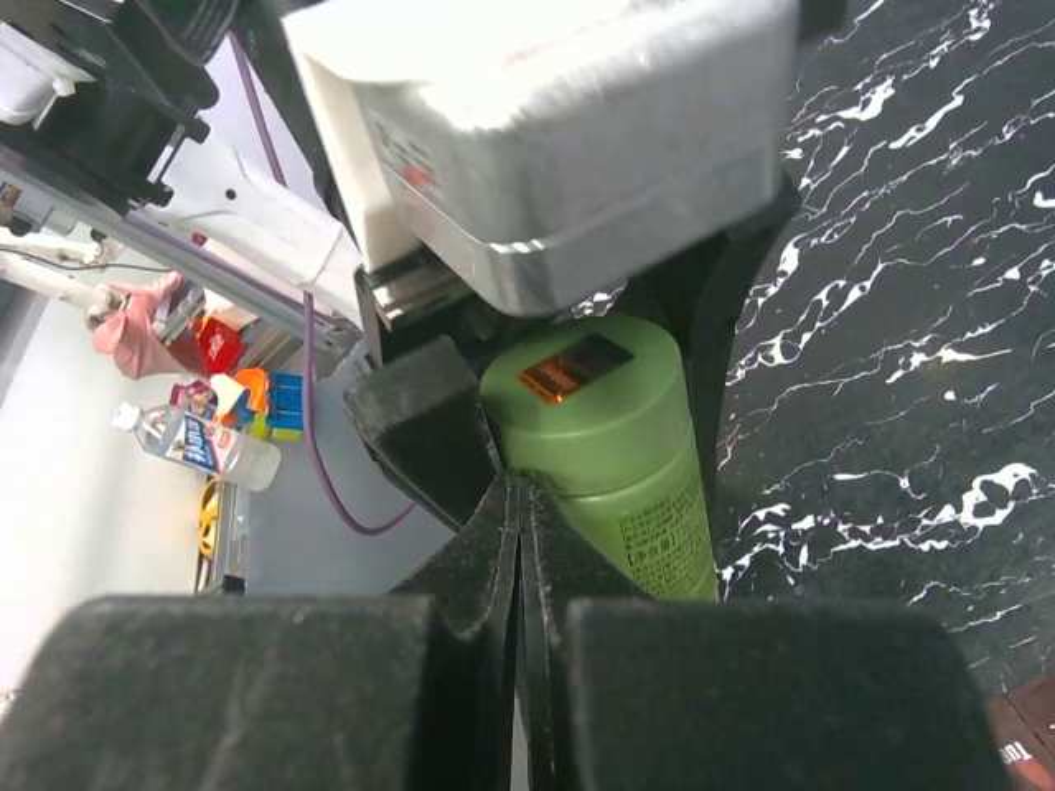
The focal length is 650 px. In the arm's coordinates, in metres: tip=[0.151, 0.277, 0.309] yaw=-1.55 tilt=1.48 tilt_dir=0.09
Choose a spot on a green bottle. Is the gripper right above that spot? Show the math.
Green bottle: at (584, 399)
Going straight down, the gripper lands at: (521, 487)
Offset right in the picture ≈ 0.021 m
Offset up in the picture ≈ 0.014 m
Picture right, in the arm's axes = (cos(yaw), sin(yaw)) = (cos(-1.55), sin(-1.55)) = (0.021, -1.000)
Picture up, in the arm's axes = (-sin(yaw), cos(yaw)) = (1.000, 0.021)
Move = offset right × picture right + offset up × picture up = 0.021 × (0.021, -1.000) + 0.014 × (1.000, 0.021) = (0.014, -0.021) m
New position = tip + move = (0.151, 0.277) + (0.014, -0.021) = (0.165, 0.256) m
Length of the move = √(0.014² + (-0.021)²) = 0.025 m
Lined up (within 0.02 m)? 0.025 ≥ 0.02, so no
